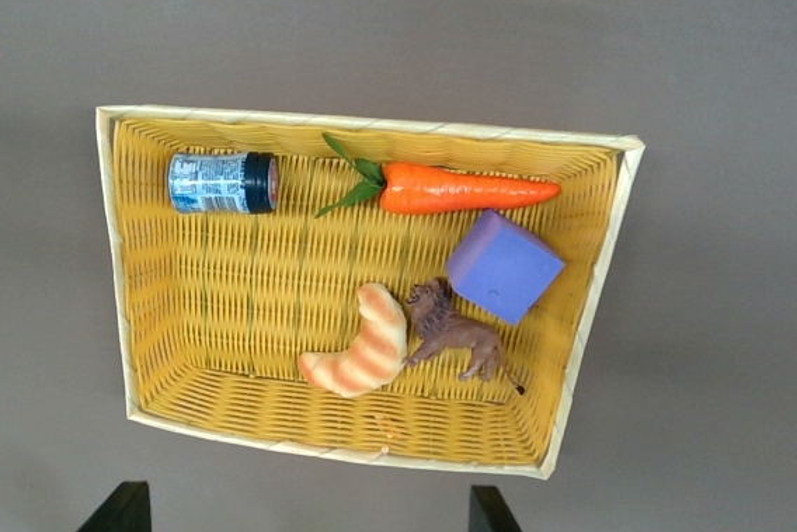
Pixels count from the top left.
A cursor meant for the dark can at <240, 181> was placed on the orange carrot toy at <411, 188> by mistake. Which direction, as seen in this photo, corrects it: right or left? Left
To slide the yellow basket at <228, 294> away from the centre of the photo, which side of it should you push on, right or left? Right
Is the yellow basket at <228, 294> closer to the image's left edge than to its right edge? Yes
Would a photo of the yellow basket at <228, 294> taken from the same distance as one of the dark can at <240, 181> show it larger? Yes
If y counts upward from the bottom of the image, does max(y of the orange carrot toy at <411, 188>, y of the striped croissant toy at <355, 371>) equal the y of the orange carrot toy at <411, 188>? Yes
